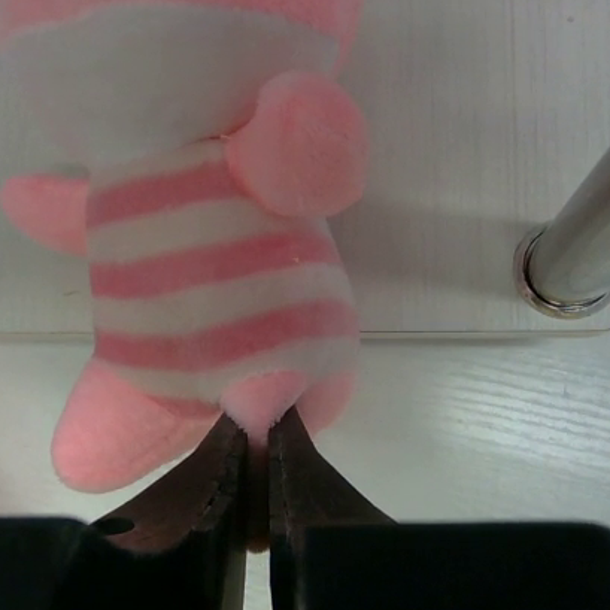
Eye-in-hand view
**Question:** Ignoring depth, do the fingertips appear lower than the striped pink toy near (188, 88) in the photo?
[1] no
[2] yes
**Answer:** 2

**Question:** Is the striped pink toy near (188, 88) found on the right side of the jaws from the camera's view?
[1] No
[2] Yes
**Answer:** 1

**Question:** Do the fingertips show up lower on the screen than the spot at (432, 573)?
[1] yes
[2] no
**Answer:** 2

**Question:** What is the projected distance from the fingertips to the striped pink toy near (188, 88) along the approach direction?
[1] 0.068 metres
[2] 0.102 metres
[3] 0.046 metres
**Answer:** 3

